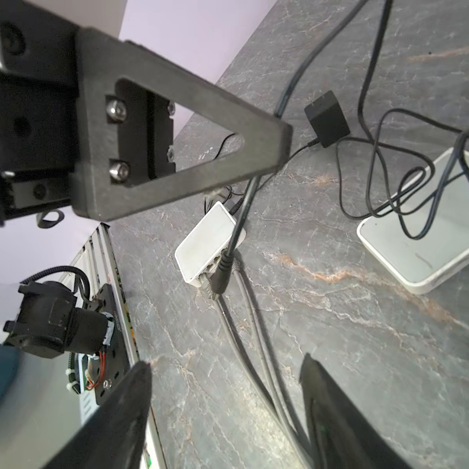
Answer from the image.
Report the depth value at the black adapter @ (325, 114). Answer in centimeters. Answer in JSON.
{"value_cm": 29.8}
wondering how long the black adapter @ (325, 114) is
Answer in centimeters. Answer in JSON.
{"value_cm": 5.3}
